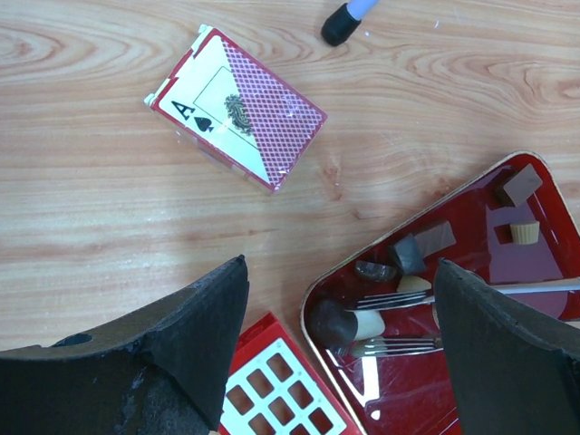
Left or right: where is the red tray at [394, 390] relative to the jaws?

right

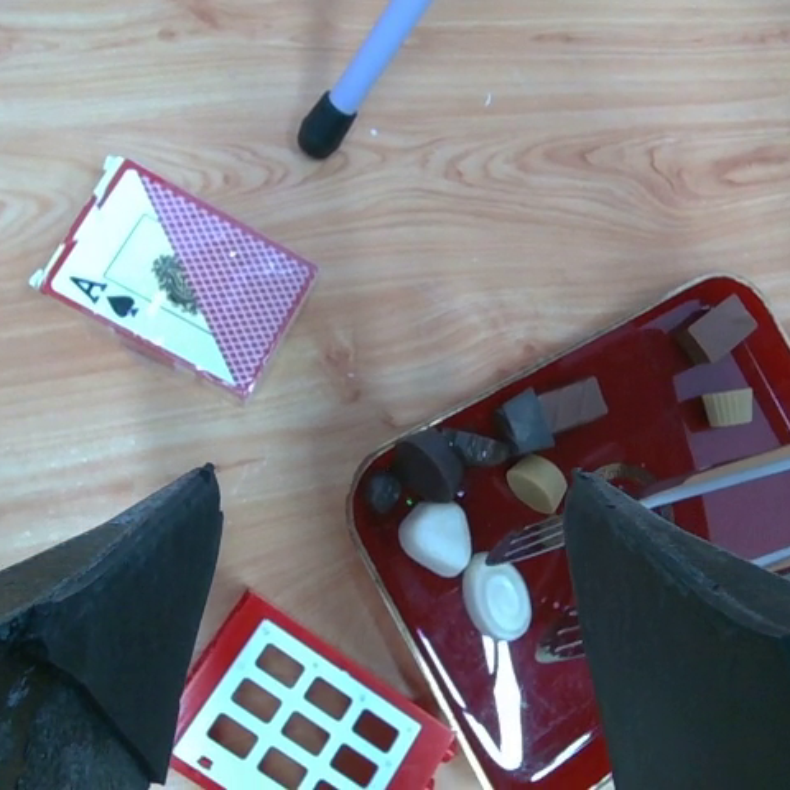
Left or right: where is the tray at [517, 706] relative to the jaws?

right

